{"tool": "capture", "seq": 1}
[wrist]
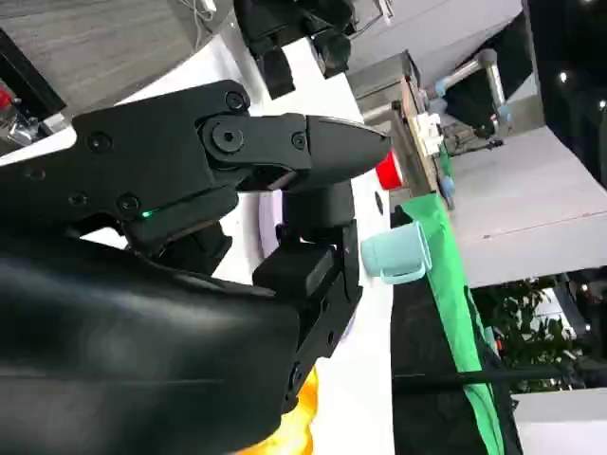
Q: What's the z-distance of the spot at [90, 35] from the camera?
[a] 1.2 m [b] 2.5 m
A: a
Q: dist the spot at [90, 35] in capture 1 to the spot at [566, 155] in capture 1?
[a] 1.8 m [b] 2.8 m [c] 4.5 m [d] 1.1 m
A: b
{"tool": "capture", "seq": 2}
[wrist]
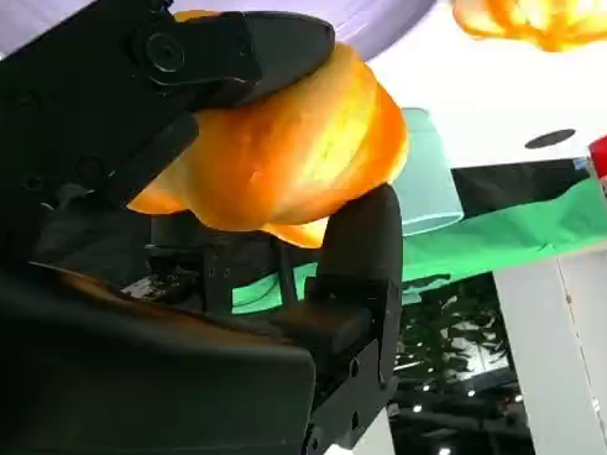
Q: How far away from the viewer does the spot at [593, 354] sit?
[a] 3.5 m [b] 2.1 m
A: b
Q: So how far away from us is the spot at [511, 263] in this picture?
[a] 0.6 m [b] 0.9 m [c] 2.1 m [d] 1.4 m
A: b
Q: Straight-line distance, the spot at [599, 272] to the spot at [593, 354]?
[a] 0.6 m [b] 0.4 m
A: b
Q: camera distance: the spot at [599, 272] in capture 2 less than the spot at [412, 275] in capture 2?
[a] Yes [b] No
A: b
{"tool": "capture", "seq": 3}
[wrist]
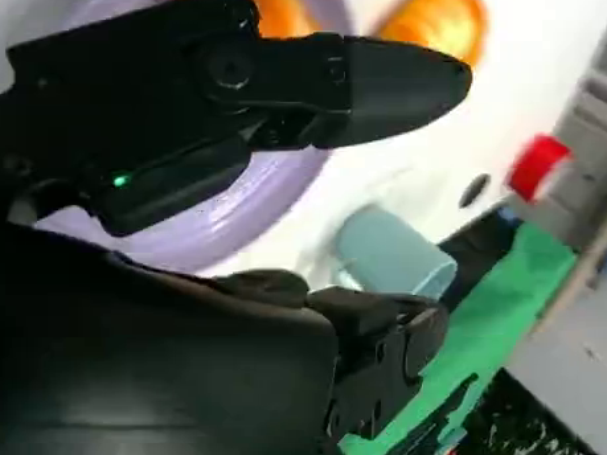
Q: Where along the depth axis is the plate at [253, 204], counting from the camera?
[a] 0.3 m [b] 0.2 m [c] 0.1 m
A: a
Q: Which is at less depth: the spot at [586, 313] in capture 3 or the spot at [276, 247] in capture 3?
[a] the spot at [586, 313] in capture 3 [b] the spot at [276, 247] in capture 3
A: b
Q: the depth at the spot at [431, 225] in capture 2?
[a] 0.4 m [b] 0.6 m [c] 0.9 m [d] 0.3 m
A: a
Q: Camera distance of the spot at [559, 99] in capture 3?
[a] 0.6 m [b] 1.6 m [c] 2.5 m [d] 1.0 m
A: a
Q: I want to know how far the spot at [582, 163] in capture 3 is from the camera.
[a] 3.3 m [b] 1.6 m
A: b
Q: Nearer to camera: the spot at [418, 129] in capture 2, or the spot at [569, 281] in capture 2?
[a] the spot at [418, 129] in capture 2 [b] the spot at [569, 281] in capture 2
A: a
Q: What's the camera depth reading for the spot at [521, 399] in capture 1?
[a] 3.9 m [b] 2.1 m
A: b
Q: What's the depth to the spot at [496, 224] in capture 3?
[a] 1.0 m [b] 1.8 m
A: a
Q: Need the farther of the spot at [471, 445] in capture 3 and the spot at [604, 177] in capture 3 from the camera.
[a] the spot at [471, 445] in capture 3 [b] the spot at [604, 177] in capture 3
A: a
